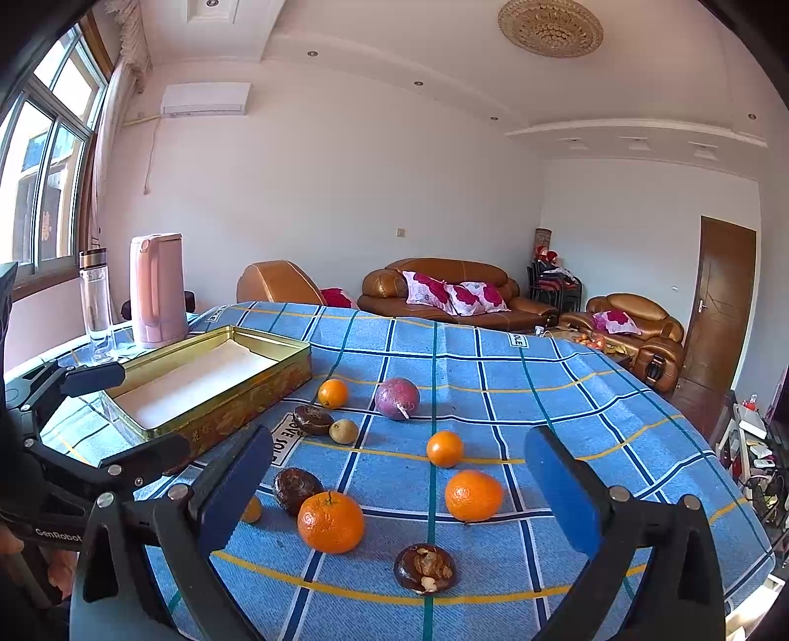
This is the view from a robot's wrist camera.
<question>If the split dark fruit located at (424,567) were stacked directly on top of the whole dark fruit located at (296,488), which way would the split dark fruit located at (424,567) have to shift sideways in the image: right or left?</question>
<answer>left</answer>
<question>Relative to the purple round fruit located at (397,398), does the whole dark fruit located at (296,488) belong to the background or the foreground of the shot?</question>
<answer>the foreground</answer>
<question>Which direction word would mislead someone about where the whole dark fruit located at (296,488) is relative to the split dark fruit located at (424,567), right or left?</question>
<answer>right</answer>
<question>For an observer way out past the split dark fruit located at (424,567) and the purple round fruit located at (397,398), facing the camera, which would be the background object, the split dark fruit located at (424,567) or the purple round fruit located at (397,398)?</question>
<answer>the split dark fruit</answer>
